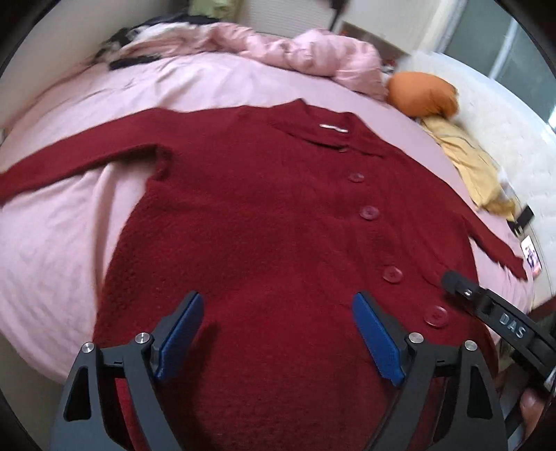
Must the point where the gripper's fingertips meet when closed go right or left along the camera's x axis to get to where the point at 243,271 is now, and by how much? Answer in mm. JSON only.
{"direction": "left", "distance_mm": 29}

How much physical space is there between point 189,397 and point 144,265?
0.109 m

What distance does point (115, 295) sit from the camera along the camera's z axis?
0.420 ft

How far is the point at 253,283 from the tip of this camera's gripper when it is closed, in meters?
0.051

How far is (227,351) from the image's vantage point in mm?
132

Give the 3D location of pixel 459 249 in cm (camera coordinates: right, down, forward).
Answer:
(31.8, 2.4, 27.3)

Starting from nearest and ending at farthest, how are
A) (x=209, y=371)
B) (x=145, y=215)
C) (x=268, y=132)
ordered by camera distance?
(x=209, y=371) < (x=145, y=215) < (x=268, y=132)

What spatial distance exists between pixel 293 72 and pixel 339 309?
86.8 cm

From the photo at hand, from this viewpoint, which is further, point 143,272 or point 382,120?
point 382,120

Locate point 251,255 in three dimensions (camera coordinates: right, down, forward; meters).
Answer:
(-0.023, 0.018, 0.192)

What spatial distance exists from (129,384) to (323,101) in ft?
2.196

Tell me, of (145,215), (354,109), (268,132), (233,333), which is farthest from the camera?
(354,109)

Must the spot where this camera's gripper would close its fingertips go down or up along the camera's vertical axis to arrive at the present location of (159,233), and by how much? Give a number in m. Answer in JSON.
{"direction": "up", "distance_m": 0.037}

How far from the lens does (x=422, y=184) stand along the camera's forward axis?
0.368 m

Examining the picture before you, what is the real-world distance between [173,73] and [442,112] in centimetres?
111.1

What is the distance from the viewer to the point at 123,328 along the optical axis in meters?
0.121

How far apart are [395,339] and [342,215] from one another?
20.0cm

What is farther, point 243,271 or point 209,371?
point 243,271

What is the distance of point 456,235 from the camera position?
0.295 meters

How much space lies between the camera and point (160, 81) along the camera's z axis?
15.46 inches

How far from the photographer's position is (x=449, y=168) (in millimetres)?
544

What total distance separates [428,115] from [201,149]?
1.036 metres

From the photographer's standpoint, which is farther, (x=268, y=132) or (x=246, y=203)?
(x=268, y=132)

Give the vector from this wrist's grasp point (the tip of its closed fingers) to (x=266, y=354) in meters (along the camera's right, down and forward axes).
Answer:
(-0.008, 0.049, 0.005)

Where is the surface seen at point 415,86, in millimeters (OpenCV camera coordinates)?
(618, -672, 627)

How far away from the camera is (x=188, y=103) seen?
1.139 ft

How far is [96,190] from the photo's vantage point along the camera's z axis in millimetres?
170
